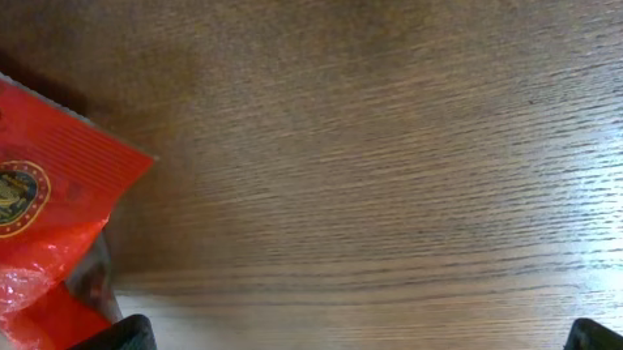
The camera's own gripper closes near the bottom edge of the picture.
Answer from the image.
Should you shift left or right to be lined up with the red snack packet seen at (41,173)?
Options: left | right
left
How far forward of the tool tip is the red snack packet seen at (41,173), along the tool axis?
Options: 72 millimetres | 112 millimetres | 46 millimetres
72 millimetres
